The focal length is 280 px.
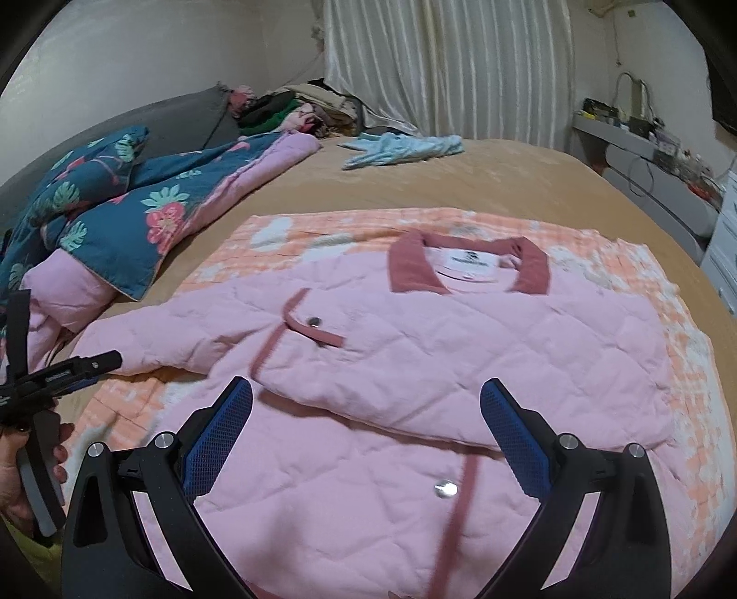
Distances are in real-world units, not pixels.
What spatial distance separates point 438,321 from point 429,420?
0.103 m

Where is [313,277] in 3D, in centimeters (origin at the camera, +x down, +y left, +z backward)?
(-3.7, 7.6, -39.9)

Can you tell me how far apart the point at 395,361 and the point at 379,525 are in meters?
0.140

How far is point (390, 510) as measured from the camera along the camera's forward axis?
16.8 centimetres

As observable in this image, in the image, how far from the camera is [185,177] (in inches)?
25.70

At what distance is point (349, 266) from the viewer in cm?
40.7

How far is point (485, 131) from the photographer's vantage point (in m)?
2.036

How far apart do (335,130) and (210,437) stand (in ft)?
7.645

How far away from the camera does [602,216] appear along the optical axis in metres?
0.523

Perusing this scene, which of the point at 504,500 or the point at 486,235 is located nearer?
the point at 504,500

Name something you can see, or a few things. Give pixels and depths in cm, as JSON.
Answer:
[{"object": "snap button", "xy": [445, 489], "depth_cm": 17.7}]

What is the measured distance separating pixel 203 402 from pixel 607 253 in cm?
68.4

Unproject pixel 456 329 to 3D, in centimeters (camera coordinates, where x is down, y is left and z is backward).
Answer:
(2.6, -8.6, -26.0)

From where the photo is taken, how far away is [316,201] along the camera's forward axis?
718mm

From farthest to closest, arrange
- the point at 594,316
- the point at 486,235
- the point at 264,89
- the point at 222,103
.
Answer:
the point at 264,89 > the point at 222,103 > the point at 486,235 > the point at 594,316

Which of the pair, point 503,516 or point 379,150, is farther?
point 379,150

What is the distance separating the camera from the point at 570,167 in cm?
87.7

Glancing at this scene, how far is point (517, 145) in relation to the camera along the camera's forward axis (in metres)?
1.142
